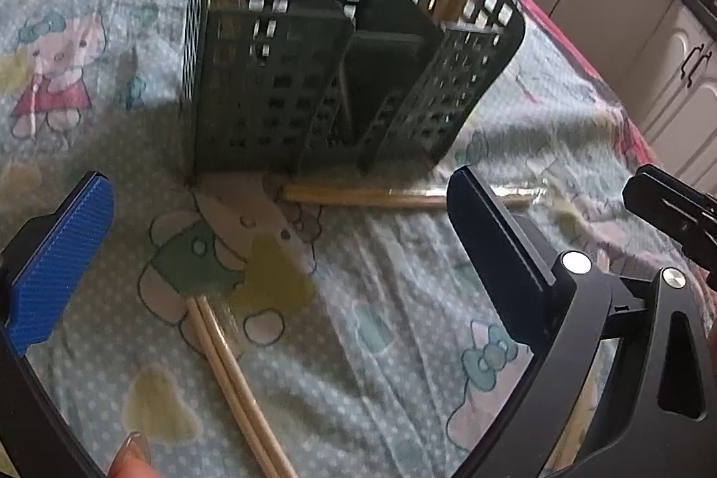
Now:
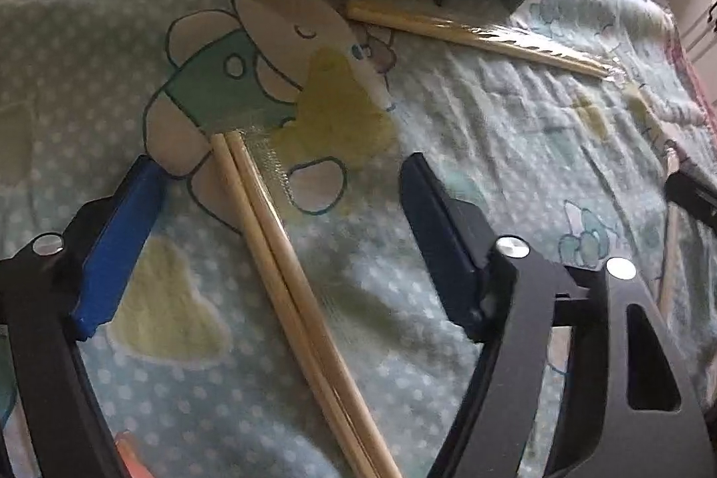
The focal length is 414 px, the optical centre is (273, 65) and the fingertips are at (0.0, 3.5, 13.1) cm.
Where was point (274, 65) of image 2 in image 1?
[227, 245]
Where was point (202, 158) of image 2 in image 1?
[185, 311]
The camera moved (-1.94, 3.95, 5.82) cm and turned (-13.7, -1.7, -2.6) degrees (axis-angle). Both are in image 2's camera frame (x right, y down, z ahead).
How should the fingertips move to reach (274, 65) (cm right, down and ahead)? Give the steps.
Same point in image 1: (227, 245)
Lens distortion: too large to triangulate
Depth by eye ≈ 14.3 cm
Right of the camera = (x − centre x) × depth ÷ focal length = (274 − 273) × 14.3 ÷ 414 = 0.0 cm
Down from the camera = (y − centre y) × depth ÷ focal length = (65 − 65) × 14.3 ÷ 414 = 0.0 cm
From the fingertips = (right, down, depth) − fingertips = (0.0, 0.0, 14.3) − (0.0, 3.5, 13.1) = (0.0, -3.5, 1.2) cm
If I closed now, would that point be between the fingertips? no
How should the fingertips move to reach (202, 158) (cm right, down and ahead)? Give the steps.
Same point in image 1: (185, 311)
Lens distortion: too large to triangulate
Depth by eye ≈ 11.8 cm
Right of the camera = (x − centre x) × depth ÷ focal length = (202 − 273) × 11.8 ÷ 414 = -2.0 cm
Down from the camera = (y − centre y) × depth ÷ focal length = (158 − 65) × 11.8 ÷ 414 = 2.7 cm
From the fingertips = (right, down, depth) − fingertips = (-2.0, 2.7, 11.8) − (0.0, 3.5, 13.1) = (-2.0, -0.8, -1.3) cm
If I closed now, would that point be between the fingertips? maybe
